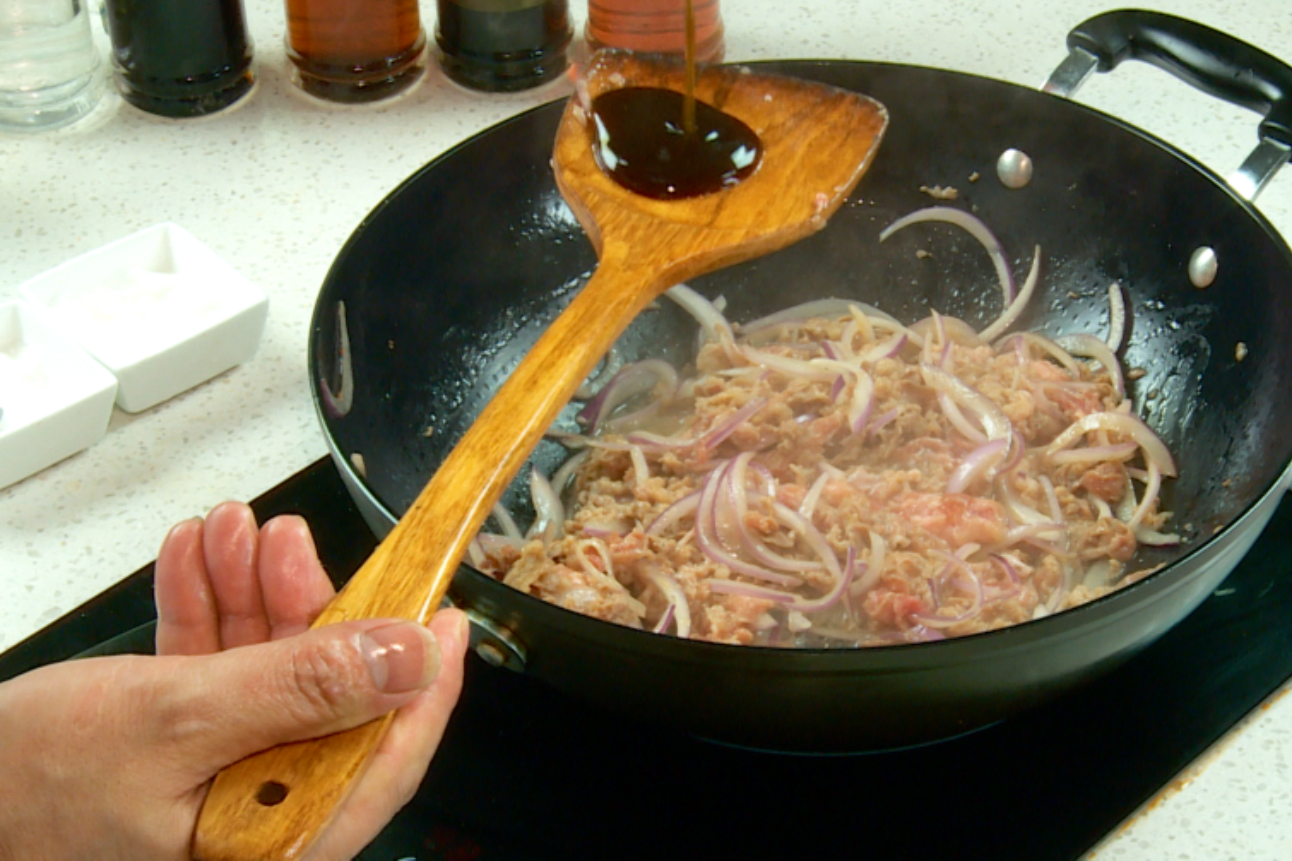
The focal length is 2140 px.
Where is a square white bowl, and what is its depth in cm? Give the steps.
Location: (154, 312)
Opposite edges: (21, 288), (262, 331)
Size in the image = √((262 - 21)² + (331 - 288)²) = 245 px
Real size ≈ 8.5 cm
Distance from the camera = focal length × real size / size in the image = 2140 × 8.5 / 245 = 74.2 cm
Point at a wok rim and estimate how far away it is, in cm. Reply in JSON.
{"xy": [977, 641], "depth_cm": 56.0}
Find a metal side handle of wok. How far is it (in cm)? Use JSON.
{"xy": [1212, 76], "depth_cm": 75.9}
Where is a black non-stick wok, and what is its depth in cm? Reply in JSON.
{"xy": [947, 129], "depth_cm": 78.9}
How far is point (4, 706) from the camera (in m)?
0.554
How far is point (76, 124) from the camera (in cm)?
87.2
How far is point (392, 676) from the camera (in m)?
0.513
